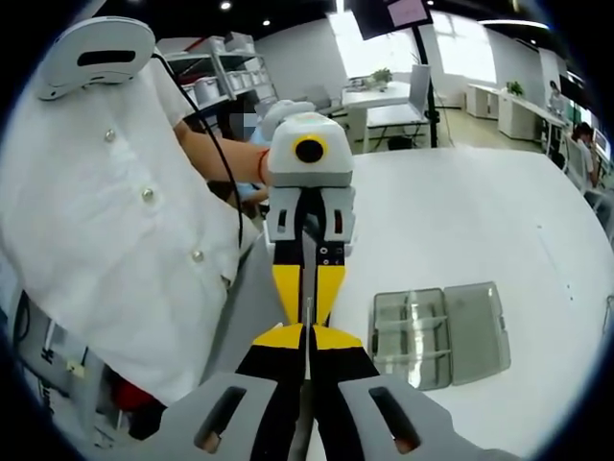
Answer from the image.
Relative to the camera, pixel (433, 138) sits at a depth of 78 centimeters.
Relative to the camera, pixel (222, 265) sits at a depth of 23 centimeters.
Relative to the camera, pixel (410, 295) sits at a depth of 29 centimeters.
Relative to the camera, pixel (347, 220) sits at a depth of 17 centimeters.
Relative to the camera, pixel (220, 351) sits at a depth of 21 centimeters.
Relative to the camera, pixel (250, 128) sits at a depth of 97 centimeters.
